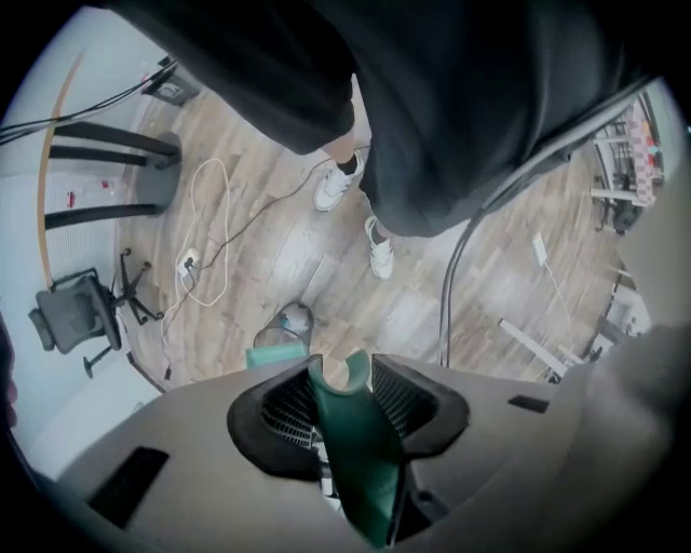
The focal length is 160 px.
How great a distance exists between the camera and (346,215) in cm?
69.2

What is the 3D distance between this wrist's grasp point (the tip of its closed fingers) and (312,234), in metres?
0.666

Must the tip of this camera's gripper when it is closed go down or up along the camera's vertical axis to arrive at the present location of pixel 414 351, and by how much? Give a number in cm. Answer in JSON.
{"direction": "down", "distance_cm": 41.1}

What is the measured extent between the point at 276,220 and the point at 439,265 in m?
0.817

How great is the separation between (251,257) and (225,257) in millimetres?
158

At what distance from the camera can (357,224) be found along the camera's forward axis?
70.3cm

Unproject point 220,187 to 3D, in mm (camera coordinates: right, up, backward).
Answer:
(-621, 438, -627)

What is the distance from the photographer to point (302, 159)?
2.024 ft

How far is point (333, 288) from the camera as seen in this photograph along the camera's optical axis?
0.782m

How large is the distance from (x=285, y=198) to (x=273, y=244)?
21.9 centimetres

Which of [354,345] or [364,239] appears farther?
[354,345]

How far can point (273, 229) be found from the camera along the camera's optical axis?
698 mm

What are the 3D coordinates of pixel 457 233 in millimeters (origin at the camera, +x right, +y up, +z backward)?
(555, 212, -716)

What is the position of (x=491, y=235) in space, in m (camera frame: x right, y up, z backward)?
(0.791, 0.218, -0.704)

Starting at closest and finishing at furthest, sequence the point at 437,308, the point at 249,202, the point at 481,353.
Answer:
the point at 249,202 → the point at 437,308 → the point at 481,353

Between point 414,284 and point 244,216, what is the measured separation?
0.892 m

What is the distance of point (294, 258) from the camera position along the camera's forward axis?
29.07 inches

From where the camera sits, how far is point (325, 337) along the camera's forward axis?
86.0 centimetres

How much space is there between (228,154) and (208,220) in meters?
0.347

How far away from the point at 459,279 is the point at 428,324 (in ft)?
1.006

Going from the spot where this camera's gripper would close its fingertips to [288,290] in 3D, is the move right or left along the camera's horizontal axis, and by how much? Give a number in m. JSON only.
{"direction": "left", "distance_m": 0.296}

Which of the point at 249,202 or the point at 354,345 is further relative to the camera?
the point at 354,345

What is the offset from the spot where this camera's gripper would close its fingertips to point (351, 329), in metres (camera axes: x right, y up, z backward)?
(0.017, -0.237, -0.739)

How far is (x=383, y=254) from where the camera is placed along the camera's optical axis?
662 millimetres

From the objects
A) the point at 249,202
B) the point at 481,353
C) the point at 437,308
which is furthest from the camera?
the point at 481,353

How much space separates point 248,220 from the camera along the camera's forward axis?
682 mm

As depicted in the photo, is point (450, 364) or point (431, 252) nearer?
point (431, 252)
